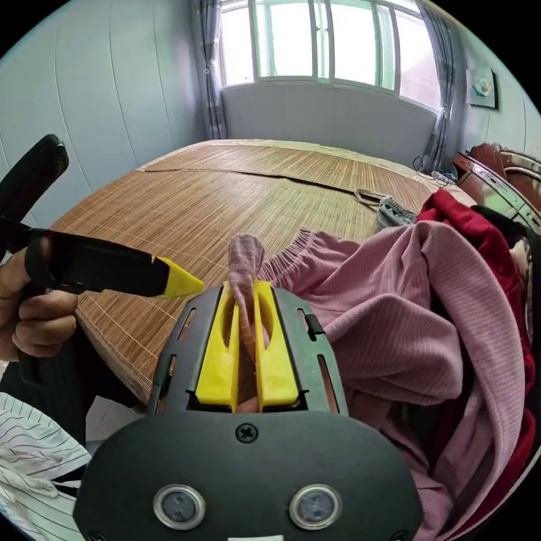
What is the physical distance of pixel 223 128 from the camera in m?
2.42

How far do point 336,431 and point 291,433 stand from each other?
0.046 ft

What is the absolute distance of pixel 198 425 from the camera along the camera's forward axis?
4.1 cm

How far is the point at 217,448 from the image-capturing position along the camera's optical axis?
0.04 metres

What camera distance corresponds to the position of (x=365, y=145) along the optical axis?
1946mm

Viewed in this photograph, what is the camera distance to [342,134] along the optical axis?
1970mm

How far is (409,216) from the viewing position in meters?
0.52

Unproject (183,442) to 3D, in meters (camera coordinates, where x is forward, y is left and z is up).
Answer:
(0.035, 0.024, -0.048)

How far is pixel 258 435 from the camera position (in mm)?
41

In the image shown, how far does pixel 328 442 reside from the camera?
0.129ft

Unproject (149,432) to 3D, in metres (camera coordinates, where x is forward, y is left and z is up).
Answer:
(0.035, 0.035, -0.047)

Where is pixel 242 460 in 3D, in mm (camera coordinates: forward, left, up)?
(34, 6, -50)

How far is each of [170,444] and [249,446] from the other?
0.02 meters

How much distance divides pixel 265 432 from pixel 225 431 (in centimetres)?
1.2

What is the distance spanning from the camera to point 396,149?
180.7 cm
